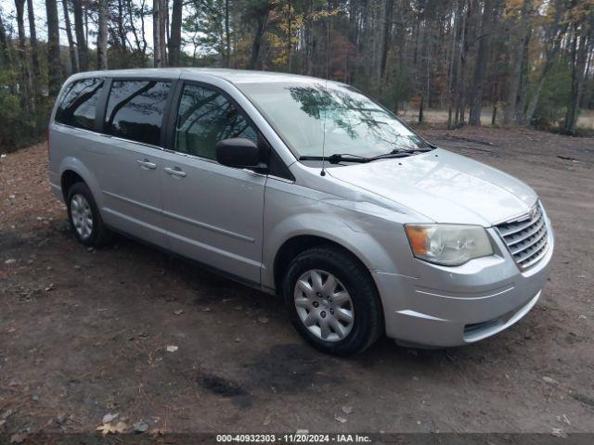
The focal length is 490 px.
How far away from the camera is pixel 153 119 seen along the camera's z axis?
4.45 meters

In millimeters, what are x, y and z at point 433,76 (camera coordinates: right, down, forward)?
(10655, -11378, 38406)

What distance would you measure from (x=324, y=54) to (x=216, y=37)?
7.55 meters

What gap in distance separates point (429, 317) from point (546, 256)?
1.19 metres

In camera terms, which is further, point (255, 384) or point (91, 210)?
point (91, 210)

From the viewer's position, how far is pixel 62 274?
4.86m

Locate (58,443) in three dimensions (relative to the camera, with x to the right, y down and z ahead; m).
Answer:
(-1.25, 1.16, 2.59)

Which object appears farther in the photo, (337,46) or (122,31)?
(337,46)

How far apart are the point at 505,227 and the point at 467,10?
817 inches

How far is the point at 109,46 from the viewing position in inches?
896

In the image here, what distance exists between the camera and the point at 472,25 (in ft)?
67.3

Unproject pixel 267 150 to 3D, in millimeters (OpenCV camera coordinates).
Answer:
(-211, -518, 3555)

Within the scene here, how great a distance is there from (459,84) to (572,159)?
1165cm

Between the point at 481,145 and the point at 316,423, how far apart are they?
12.8 meters

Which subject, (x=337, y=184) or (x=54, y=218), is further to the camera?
(x=54, y=218)

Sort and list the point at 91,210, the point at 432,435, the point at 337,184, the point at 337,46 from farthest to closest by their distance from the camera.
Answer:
the point at 337,46, the point at 91,210, the point at 337,184, the point at 432,435

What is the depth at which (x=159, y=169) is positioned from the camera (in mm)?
4301

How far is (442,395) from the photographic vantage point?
118 inches

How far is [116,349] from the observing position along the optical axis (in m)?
3.51

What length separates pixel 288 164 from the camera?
3.45 meters

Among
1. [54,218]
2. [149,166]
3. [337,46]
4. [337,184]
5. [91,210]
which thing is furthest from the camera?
[337,46]

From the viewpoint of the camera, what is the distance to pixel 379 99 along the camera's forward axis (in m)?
24.3

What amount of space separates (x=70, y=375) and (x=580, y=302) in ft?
13.3
